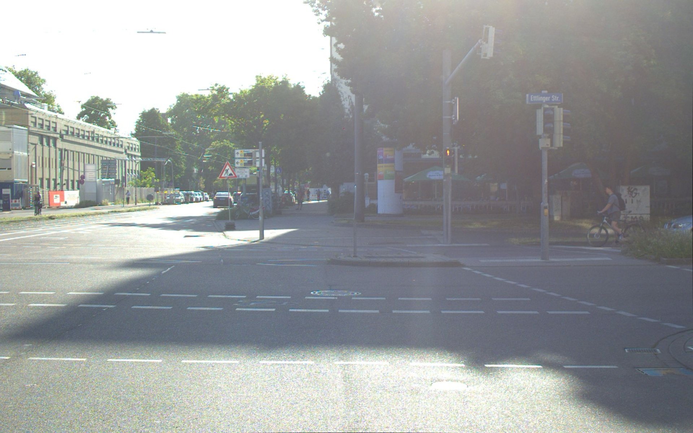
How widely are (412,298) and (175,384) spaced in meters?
8.50

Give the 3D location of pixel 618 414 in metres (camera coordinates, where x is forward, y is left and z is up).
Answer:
(9.10, -2.01, -1.48)

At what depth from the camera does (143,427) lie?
8.29 m

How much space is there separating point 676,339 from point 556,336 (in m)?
1.33

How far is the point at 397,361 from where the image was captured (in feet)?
38.7

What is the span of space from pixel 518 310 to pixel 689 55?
28.0 meters

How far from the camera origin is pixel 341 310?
16.6 metres

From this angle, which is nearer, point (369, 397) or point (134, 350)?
point (369, 397)

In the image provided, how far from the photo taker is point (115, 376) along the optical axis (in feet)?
34.2

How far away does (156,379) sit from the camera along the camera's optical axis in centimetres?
1041

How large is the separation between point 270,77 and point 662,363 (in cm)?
6765

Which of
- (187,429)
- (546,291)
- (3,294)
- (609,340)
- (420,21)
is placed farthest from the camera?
(420,21)

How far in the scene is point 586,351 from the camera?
12.7m

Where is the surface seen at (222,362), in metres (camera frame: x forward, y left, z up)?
(11.43, 1.13, -1.39)

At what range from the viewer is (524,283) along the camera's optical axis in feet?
68.3

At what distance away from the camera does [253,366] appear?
37.2ft

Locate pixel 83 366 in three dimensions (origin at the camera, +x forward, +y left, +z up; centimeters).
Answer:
(1104, 233, -137)

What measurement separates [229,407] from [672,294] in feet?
37.9

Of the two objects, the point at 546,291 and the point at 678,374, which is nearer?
the point at 678,374

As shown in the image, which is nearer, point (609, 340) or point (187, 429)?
point (187, 429)

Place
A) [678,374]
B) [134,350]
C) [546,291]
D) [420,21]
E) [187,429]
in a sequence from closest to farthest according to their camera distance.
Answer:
[187,429]
[678,374]
[134,350]
[546,291]
[420,21]

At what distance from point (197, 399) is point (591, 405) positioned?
302 cm

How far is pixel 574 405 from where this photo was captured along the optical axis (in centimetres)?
948
